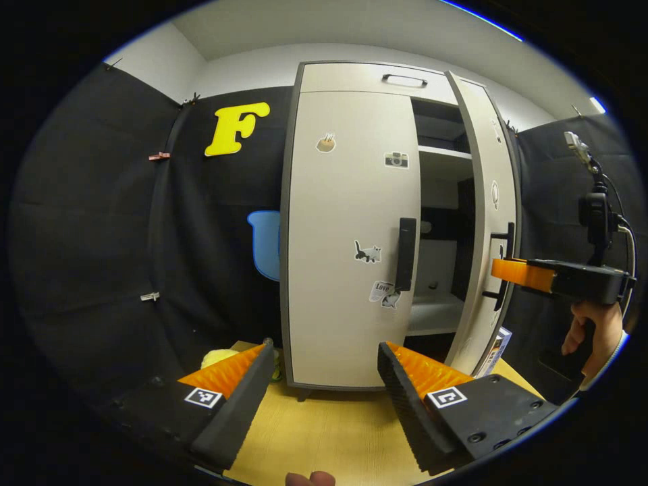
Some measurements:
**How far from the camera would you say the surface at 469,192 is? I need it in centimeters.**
57.9 centimeters

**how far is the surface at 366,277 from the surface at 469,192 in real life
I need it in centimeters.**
49.5 centimeters

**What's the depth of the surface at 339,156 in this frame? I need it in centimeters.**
40.3 centimeters

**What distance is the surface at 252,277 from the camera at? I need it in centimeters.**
85.4 centimeters

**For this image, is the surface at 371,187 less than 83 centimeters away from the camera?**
yes

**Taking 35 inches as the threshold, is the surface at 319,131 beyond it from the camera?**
no

